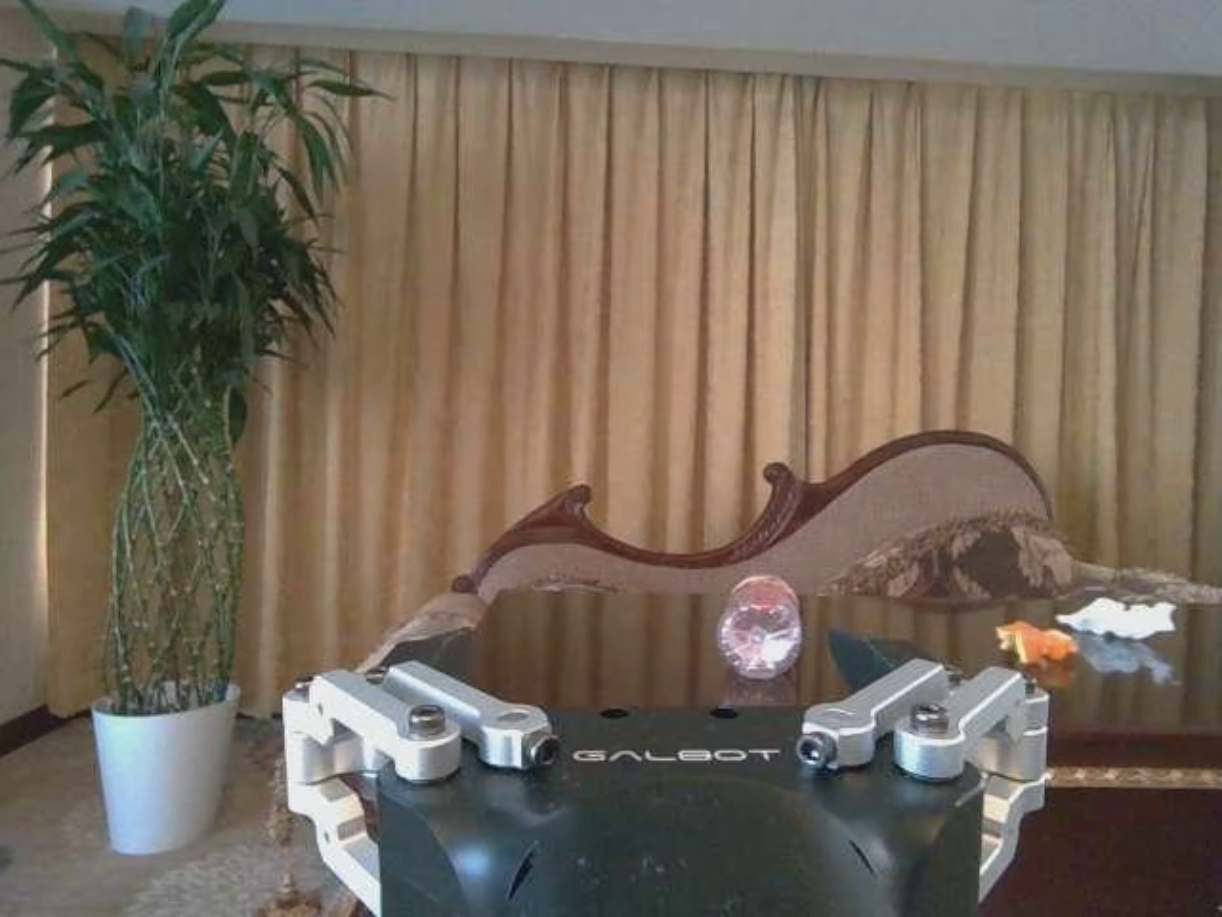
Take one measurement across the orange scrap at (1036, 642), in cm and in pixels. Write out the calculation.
True size ≈ 6.3 cm
Edges: (1001, 642), (1075, 642)
Size in the image = 1075 − 1001 = 74 px
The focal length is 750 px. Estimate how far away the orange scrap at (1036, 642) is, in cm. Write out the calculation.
Depth = focal length × true size / size in the image = 750 × 6.3 / 74 = 63.9 cm
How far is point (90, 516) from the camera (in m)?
2.526
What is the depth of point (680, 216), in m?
2.641
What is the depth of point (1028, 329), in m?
2.732
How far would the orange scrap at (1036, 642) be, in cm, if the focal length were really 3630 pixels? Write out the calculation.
Depth = focal length × true size / size in the image = 3630 × 6.3 / 74 = 309.0 cm
